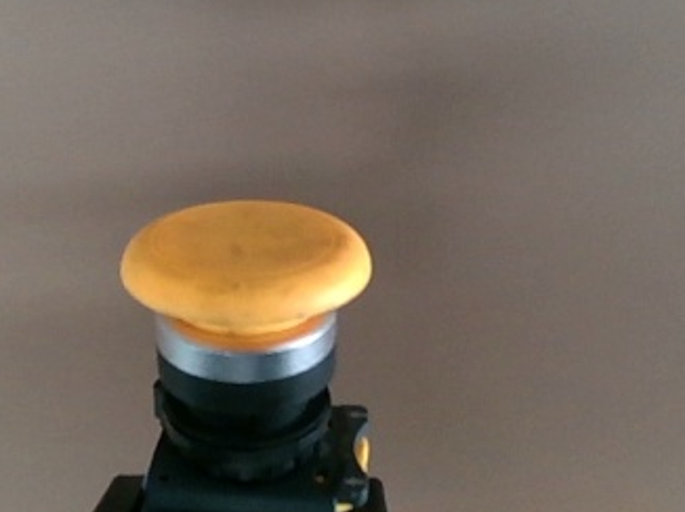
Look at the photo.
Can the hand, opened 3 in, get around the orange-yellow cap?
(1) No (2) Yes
(2) Yes
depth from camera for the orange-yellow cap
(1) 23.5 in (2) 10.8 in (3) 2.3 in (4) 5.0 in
(4) 5.0 in
